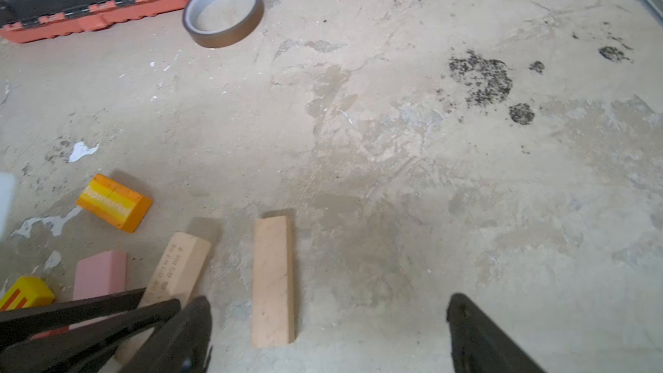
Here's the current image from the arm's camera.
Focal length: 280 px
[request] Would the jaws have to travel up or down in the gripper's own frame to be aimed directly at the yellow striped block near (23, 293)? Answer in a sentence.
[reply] In the tool frame, pointing straight at the yellow striped block near (23, 293) requires the gripper to move down.
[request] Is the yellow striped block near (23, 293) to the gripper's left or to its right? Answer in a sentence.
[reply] The yellow striped block near (23, 293) lies to the gripper's left.
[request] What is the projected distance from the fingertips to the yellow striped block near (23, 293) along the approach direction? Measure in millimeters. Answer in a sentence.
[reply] Only counting the approach direction, the yellow striped block near (23, 293) is forward of the fingertip plane by 86 mm.
